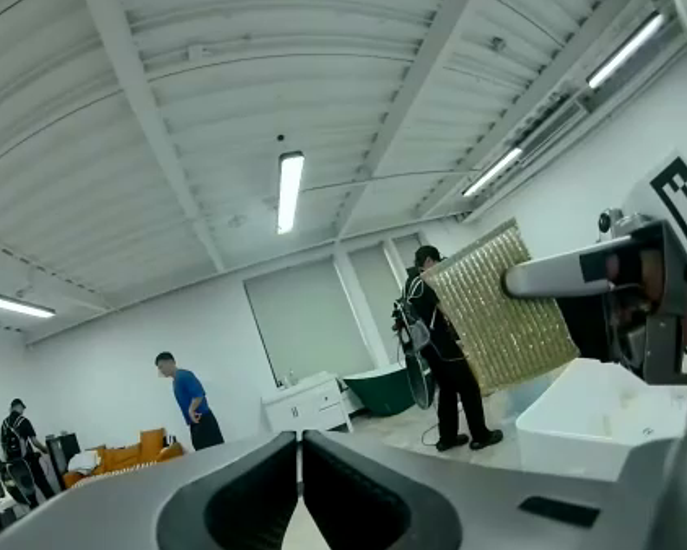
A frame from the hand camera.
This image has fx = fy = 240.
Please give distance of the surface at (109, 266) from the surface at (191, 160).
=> 176.4cm.
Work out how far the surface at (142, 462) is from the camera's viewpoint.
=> 197.8cm.
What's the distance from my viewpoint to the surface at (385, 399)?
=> 299.2cm.
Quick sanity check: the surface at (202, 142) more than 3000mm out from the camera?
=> No.
